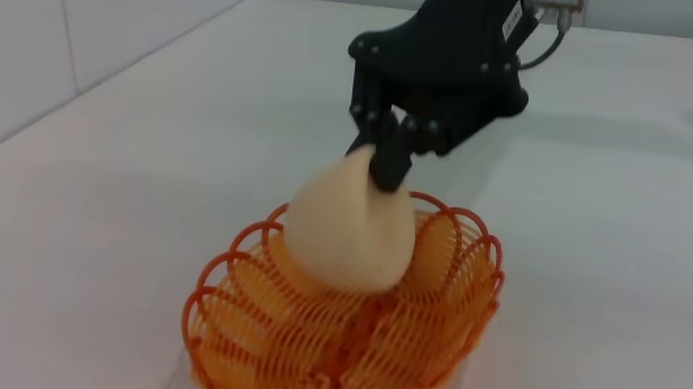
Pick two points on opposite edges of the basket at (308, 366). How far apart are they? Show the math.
Real span ≈ 12.4 cm
Opposite edges: (184, 338), (495, 310)
Span in the image = √((495 − 184)² + (338 − 310)²) = 312 px
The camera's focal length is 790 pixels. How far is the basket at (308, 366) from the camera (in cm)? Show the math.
Distance = focal length × real span ÷ span in the image = 790 × 12.4 ÷ 312 = 31.4 cm
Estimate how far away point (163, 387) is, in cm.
34.7
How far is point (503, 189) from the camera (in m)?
0.525
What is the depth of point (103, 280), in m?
0.414
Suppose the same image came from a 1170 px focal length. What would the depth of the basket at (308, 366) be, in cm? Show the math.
Distance = focal length × real span ÷ span in the image = 1170 × 12.4 ÷ 312 = 46.5 cm
